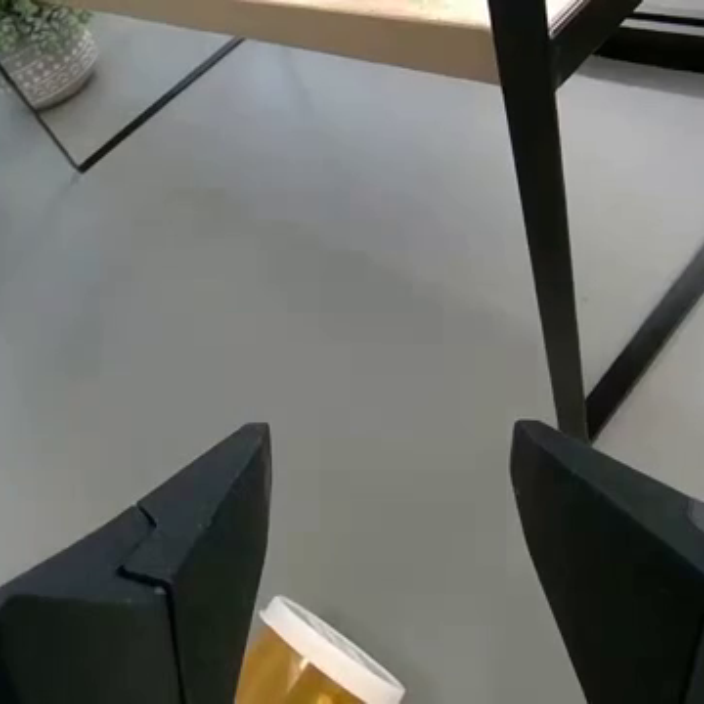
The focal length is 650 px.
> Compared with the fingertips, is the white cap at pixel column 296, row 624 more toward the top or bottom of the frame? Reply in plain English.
The white cap at pixel column 296, row 624 is nearer the bottom of the frame than the fingertips.
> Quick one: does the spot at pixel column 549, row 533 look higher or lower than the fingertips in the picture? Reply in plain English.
The spot at pixel column 549, row 533 is lower in the picture.
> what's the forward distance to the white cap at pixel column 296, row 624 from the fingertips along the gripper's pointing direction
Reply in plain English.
The white cap at pixel column 296, row 624 lies ahead of the gripper tips, along the gripper axis, by 4.3 cm.
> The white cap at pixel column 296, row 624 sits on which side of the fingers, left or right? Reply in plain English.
Compared with the jaws, the white cap at pixel column 296, row 624 is off to the left.
